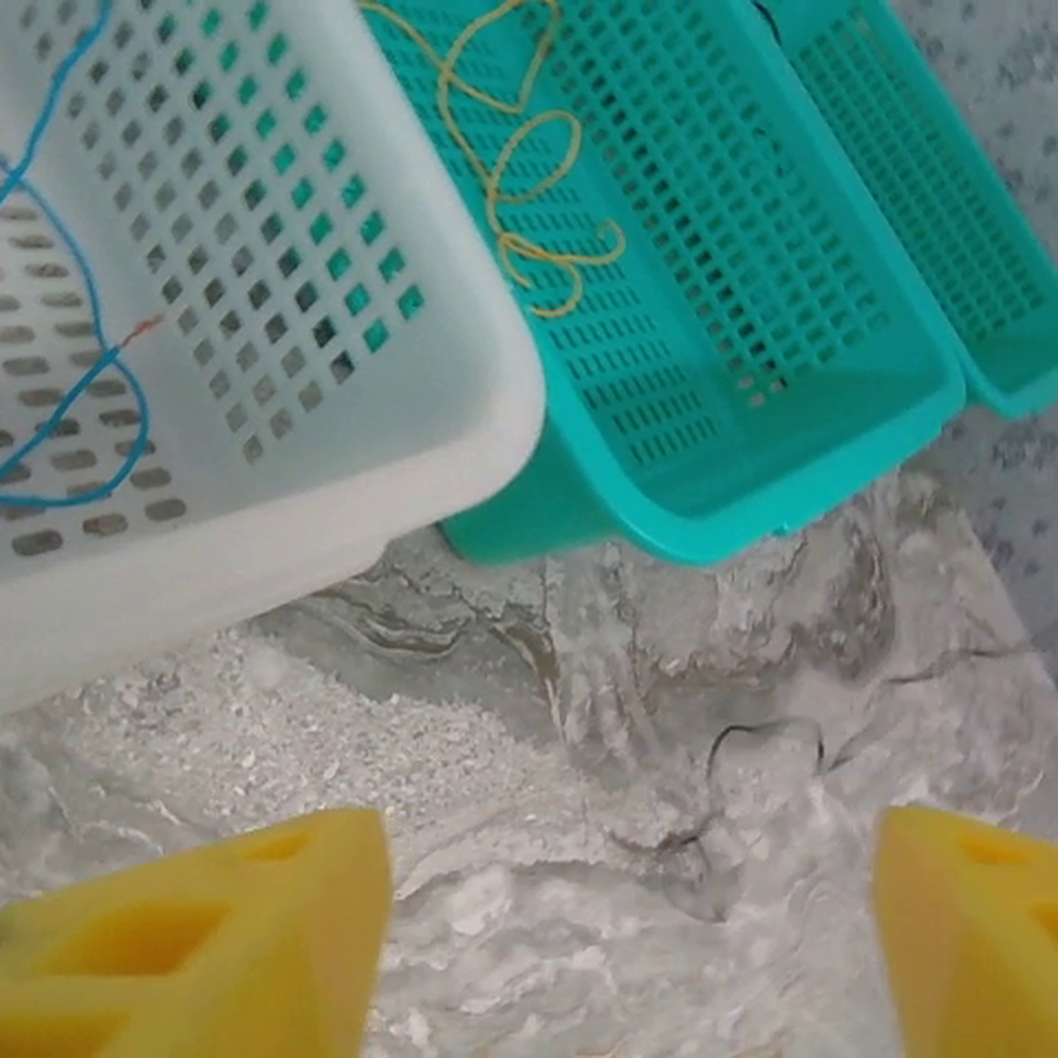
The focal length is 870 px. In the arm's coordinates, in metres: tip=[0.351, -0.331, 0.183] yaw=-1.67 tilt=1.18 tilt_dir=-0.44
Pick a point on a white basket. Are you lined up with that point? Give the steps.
White basket: at (338, 369)
Going straight down, the gripper lands at: (183, 997)
Offset right in the picture: about -0.019 m (as if seen from straight overhead; perspective puts the point's pixel right of the landing spot)
Offset up in the picture: about 0.138 m
Picture right, in the arm's axes = (cos(yaw), sin(yaw)) = (cos(-1.67), sin(-1.67)) = (-0.099, -0.995)
Picture up, in the arm's axes = (-sin(yaw), cos(yaw)) = (0.995, -0.099)
Move = offset right * picture right + offset up * picture up = -0.019 * (-0.099, -0.995) + 0.138 * (0.995, -0.099) = (0.139, 0.005) m
Goal = tip + move = (0.351, -0.331) + (0.139, 0.005) = (0.490, -0.326) m
Distance to move = sqrt(0.139^2 + 0.005^2) = 0.139 m
Lined up (within 0.02 m)? 0.139 >= 0.02, so no
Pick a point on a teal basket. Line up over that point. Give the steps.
Teal basket: at (761, 362)
Going straight down, the gripper lands at: (183, 997)
Offset right in the picture: about 0.181 m
Offset up in the picture: about 0.287 m
Picture right, in the arm's axes = (cos(yaw), sin(yaw)) = (cos(-1.67), sin(-1.67)) = (-0.099, -0.995)
Picture up, in the arm's axes = (-sin(yaw), cos(yaw)) = (0.995, -0.099)
Move = offset right * picture right + offset up * picture up = 0.181 * (-0.099, -0.995) + 0.287 * (0.995, -0.099) = (0.268, -0.209) m
Goal = tip + move = (0.351, -0.331) + (0.268, -0.209) = (0.619, -0.540) m
Distance to move = sqrt(0.268^2 + (-0.209)^2) = 0.340 m
Lined up already (within 0.02 m)? 0.340 >= 0.02, so no
